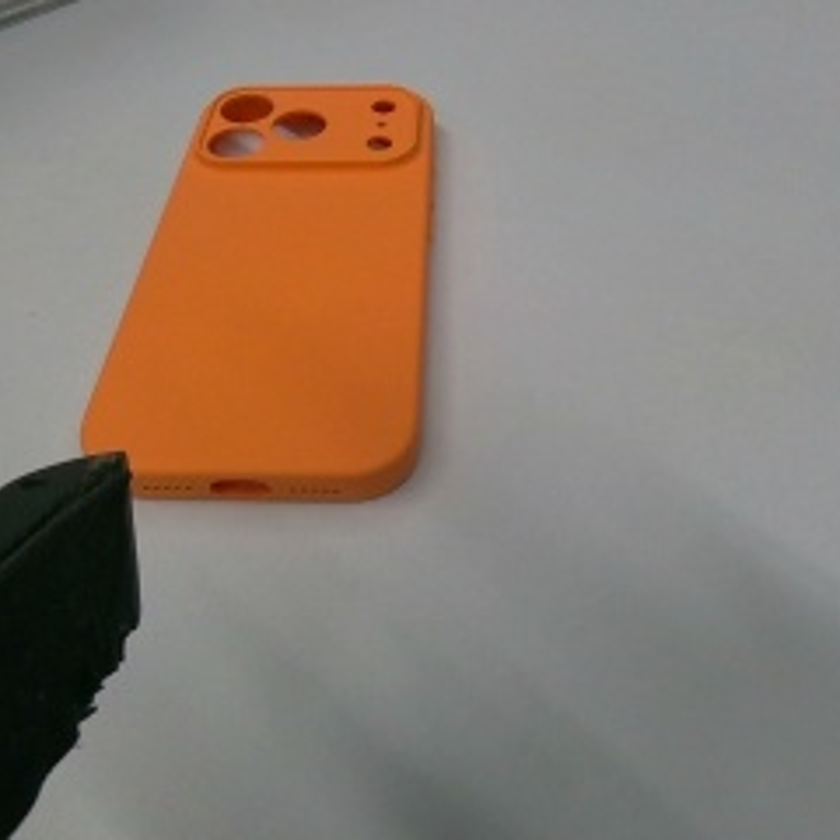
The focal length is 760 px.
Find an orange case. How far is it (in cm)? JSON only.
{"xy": [271, 306], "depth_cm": 18.8}
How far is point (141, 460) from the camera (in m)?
0.16
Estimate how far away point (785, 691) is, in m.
0.14
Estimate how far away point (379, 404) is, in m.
0.17
